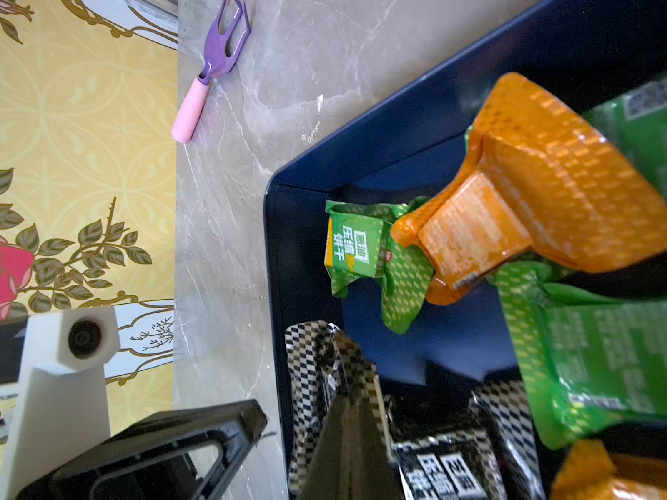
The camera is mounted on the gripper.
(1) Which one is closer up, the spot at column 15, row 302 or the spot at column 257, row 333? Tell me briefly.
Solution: The spot at column 257, row 333 is closer.
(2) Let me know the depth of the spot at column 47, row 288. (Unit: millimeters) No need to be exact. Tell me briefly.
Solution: It's 454 millimeters away.
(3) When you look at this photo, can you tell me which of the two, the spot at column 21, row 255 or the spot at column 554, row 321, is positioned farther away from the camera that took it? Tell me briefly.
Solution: I think the spot at column 21, row 255.
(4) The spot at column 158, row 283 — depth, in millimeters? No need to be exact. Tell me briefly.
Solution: Looks like 558 millimeters.
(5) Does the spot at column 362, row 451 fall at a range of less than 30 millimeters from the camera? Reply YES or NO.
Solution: NO.
